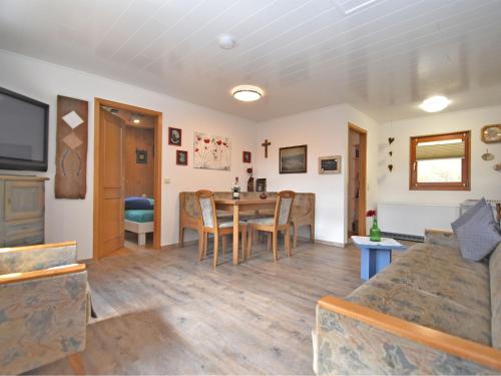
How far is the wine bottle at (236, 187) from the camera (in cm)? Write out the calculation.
Edge pixels: (236, 176), (236, 199)
True span ≈ 33.4 cm
Apparent span = 199 - 176 = 23 px
Focal length ≈ 250 px
Distance from the camera = focal length · true span / apparent span = 250 · 33.4 / 23 = 363.0 cm
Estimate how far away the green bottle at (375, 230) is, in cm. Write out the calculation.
Edge pixels: (374, 215), (374, 241)
True span ≈ 27.0 cm
Apparent span = 241 - 215 = 26 px
Distance from the camera = focal length · true span / apparent span = 250 · 27.0 / 26 = 259.6 cm
